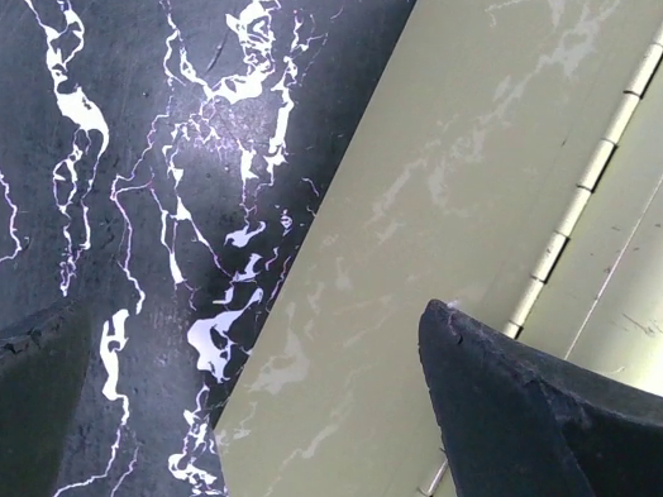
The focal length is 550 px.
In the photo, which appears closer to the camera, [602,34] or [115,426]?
[602,34]

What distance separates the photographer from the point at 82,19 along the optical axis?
0.24 meters

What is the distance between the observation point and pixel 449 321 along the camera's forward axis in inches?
5.21

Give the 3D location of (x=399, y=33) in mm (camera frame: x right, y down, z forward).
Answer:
(36, -115, 297)

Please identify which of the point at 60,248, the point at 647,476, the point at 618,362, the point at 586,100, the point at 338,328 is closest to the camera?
the point at 647,476

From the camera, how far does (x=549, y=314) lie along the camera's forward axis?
0.14 metres

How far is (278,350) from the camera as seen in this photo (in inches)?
10.84

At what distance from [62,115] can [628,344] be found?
245 millimetres

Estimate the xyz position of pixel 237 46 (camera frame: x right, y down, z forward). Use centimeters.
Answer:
(-4.8, -10.2, 27.1)

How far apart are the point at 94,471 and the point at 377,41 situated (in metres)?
0.28

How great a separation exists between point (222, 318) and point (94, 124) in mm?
122

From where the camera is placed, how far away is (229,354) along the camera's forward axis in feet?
1.00

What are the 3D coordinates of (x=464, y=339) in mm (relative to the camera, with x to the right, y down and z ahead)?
(29, 20, 124)

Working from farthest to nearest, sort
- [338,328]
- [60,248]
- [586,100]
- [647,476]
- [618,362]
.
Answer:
1. [60,248]
2. [338,328]
3. [586,100]
4. [618,362]
5. [647,476]

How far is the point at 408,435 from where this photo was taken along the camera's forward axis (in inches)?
6.33

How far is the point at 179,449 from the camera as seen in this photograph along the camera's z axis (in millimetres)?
306

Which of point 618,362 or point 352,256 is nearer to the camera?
point 618,362

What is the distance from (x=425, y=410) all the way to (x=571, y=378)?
2.63 inches

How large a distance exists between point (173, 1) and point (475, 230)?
0.608ft

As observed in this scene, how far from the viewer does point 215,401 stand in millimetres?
309

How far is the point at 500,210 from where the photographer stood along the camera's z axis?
6.54 inches

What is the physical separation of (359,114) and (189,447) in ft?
0.69
